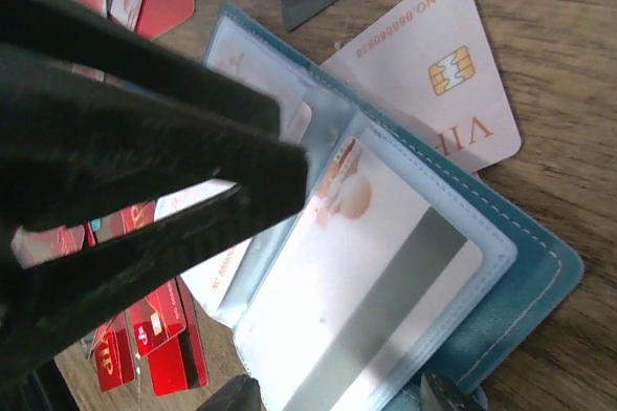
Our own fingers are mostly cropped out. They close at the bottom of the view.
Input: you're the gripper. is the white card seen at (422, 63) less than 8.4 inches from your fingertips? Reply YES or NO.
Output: YES
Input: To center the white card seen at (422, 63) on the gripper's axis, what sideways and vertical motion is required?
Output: 0.9 inches right / 2.8 inches up
